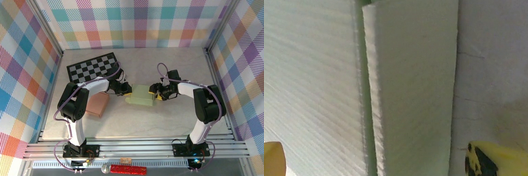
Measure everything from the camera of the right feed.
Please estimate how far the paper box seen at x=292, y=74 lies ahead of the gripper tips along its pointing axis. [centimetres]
~2.5 centimetres
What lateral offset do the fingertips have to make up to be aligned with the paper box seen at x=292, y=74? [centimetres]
3.3 centimetres left
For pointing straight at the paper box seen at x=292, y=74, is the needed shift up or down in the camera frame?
Up
